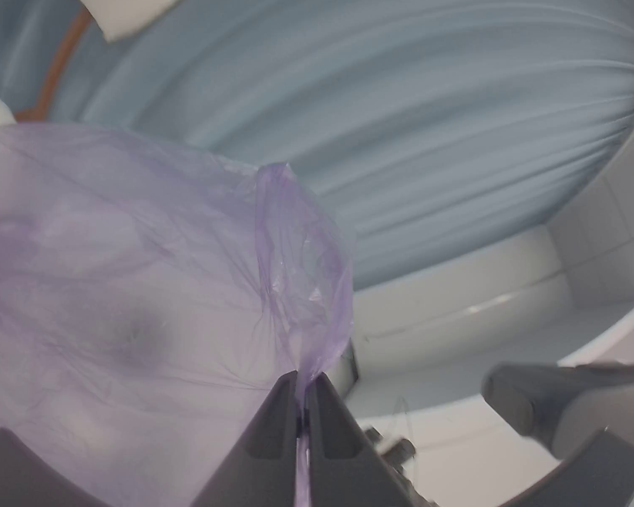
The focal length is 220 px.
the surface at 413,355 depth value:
7.0 ft
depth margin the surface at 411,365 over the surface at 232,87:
5.8 ft
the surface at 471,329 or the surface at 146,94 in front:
the surface at 146,94
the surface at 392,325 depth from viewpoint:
7.4 ft
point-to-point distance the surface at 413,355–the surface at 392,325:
1.4 ft
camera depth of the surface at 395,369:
7.1 ft
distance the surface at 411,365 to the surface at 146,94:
9.0 ft
